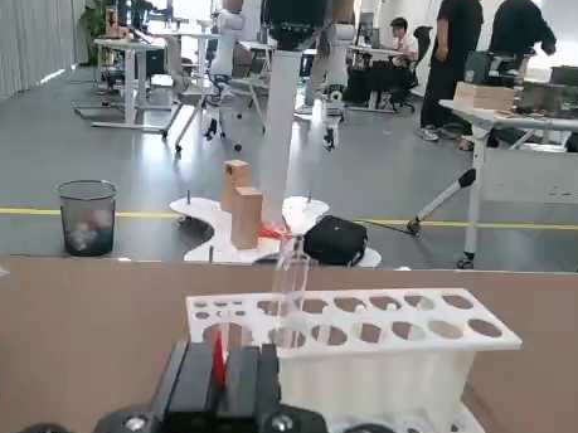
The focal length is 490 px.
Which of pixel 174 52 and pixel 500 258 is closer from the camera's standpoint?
pixel 500 258

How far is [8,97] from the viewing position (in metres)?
4.994

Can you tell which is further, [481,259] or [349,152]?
[349,152]

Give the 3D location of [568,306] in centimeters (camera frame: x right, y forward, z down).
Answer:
(33.2, 59.9, 10.7)

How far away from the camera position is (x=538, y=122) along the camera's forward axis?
6.950 ft

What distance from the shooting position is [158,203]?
277.0 centimetres

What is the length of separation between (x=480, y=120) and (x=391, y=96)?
4.835m

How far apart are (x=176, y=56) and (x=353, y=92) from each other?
3.630m

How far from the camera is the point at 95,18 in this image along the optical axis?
7.207 m

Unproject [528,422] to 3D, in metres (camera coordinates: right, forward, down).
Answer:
(0.193, 0.405, 0.166)

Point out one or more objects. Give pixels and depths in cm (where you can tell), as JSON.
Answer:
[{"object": "white rack", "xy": [353, 343], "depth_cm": 31.1}, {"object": "thin red-ended tube", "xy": [221, 365]}]

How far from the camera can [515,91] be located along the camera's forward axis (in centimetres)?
232.8

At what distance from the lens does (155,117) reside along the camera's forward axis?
191.31 inches

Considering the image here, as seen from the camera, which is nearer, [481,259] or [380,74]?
[481,259]

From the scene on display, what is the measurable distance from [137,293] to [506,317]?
15.92 inches

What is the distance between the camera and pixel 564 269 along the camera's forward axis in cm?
255.2

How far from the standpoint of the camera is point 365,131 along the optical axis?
5.419 metres

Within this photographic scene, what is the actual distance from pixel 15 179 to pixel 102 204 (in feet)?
3.890
